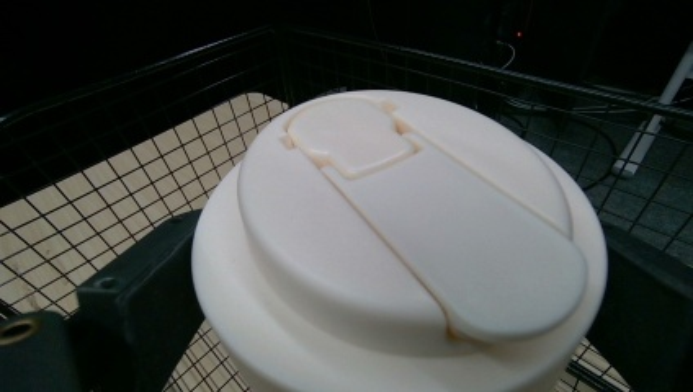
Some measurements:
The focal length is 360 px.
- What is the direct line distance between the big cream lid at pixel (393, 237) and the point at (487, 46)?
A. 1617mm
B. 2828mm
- A
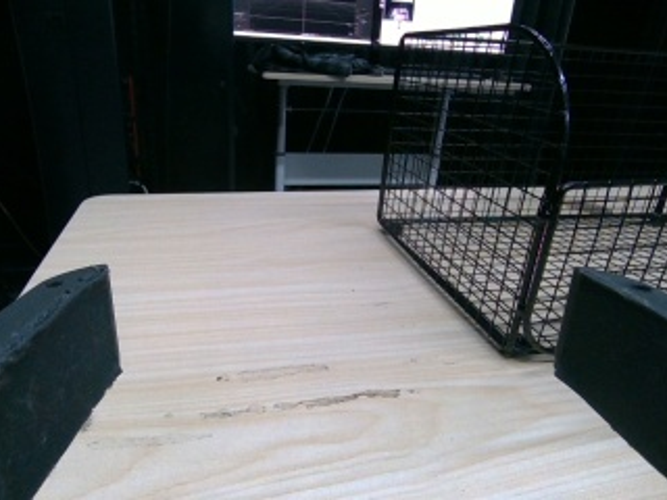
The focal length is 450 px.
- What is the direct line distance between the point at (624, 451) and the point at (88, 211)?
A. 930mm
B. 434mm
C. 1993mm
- B
